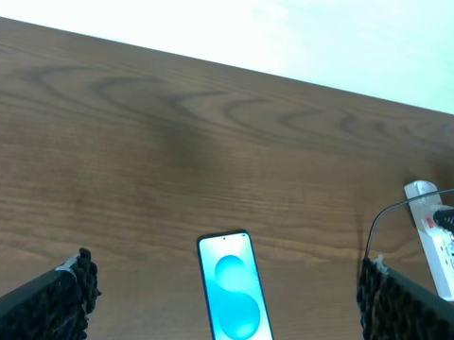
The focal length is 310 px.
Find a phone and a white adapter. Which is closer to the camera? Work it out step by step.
Phone: at (239, 320), depth ≈ 37.9 cm
White adapter: at (453, 283), depth ≈ 49.3 cm
Comparison: 37.9 < 49.3
Closer: phone
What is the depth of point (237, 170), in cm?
47.9
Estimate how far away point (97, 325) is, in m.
0.335
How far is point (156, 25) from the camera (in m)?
0.486
